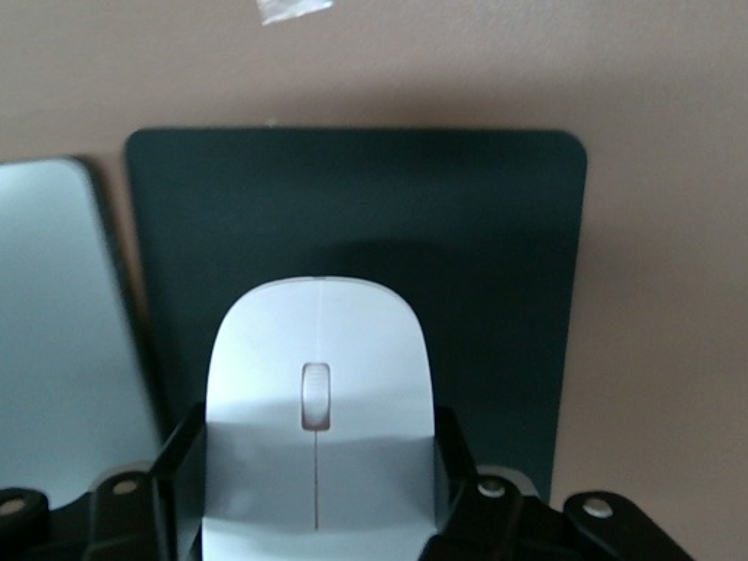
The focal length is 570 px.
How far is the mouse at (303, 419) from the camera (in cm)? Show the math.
Real span: about 5.6 cm
Edge pixels: (207, 421), (432, 418)
Span in the image = sqrt((432 - 207)^2 + (421 - 418)^2) = 225 px
Distance from the camera = focal length * real span / span in the image = 570 * 5.6 / 225 = 14.2 cm
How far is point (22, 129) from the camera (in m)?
0.20
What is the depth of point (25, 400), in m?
0.23
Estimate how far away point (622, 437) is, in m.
0.21
